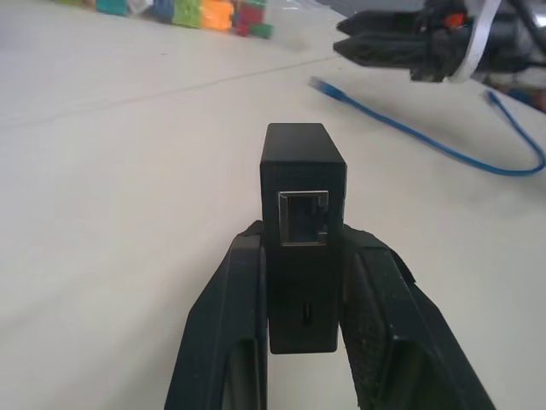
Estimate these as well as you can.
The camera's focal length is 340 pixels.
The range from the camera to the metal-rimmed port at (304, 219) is eight centimetres.
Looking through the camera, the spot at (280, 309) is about nine centimetres away.
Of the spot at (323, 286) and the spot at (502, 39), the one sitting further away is the spot at (502, 39).
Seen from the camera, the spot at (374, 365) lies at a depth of six centimetres.
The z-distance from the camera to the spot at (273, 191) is eight centimetres.
